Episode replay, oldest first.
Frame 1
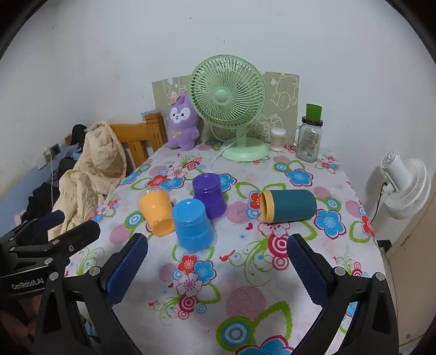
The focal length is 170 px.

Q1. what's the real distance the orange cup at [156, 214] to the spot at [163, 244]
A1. In the real scene, the orange cup at [156, 214] and the spot at [163, 244] are separated by 60 mm, point to point.

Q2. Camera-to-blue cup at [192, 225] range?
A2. The blue cup at [192, 225] is at a depth of 244 mm.

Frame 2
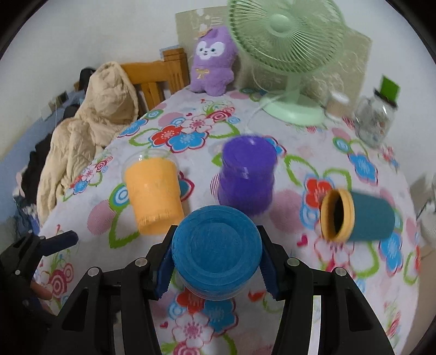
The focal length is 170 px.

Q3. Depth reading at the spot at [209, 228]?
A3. From the viewpoint of this photo, the spot at [209, 228] is 93 mm away.

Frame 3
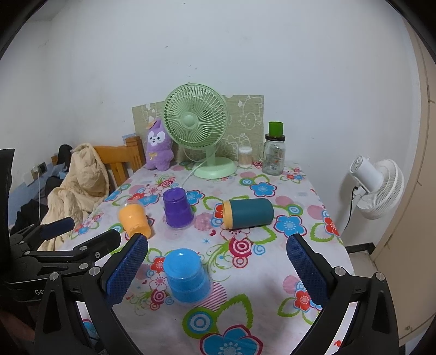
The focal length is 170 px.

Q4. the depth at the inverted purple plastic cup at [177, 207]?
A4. Measured from the camera, the inverted purple plastic cup at [177, 207] is 355 mm away.

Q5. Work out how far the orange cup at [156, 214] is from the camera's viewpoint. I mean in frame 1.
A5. Seen from the camera, the orange cup at [156, 214] lies at a depth of 291 mm.

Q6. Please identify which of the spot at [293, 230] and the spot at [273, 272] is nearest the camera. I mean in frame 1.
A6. When the spot at [293, 230] and the spot at [273, 272] are compared by distance to the camera, the closer is the spot at [273, 272].

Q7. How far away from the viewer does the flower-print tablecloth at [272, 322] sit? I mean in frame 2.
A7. From the lens, the flower-print tablecloth at [272, 322] is about 121 mm away.

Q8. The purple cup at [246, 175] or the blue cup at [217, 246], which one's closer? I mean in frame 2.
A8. Of the two, the blue cup at [217, 246] and the purple cup at [246, 175], the one nearest the camera is the blue cup.

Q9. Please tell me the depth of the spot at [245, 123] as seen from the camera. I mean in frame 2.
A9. Seen from the camera, the spot at [245, 123] lies at a depth of 327 mm.

